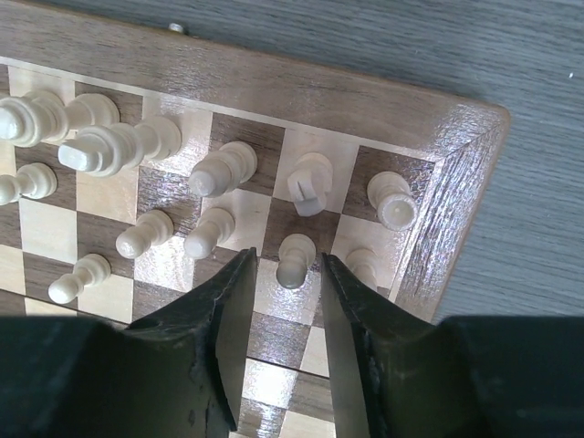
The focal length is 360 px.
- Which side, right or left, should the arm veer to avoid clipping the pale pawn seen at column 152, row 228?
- right
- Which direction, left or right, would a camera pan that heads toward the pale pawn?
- left
